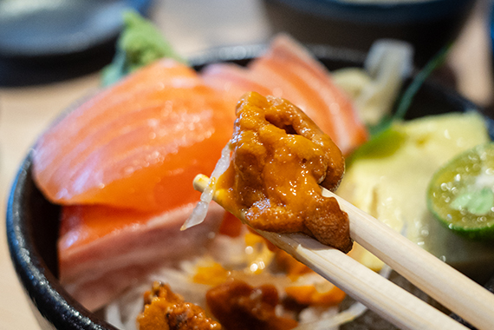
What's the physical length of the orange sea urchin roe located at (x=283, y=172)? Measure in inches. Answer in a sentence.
The length of the orange sea urchin roe located at (x=283, y=172) is about 1.4 inches.
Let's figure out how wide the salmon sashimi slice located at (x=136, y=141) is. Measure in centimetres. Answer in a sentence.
The true width of the salmon sashimi slice located at (x=136, y=141) is 3.5 centimetres.
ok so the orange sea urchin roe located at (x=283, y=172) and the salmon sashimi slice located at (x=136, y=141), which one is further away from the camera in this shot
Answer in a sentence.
Looking at the orange sea urchin roe located at (x=283, y=172) and the salmon sashimi slice located at (x=136, y=141), the one further back is the salmon sashimi slice.
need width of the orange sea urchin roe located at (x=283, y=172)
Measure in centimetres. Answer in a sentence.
The breadth of the orange sea urchin roe located at (x=283, y=172) is about 2.5 centimetres.
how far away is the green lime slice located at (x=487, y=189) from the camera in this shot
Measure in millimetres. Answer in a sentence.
The camera is separated from the green lime slice located at (x=487, y=189) by 172 millimetres.
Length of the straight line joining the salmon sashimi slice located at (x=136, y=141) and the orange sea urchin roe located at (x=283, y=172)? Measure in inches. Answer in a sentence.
The vector from the salmon sashimi slice located at (x=136, y=141) to the orange sea urchin roe located at (x=283, y=172) has a length of 2.2 inches.
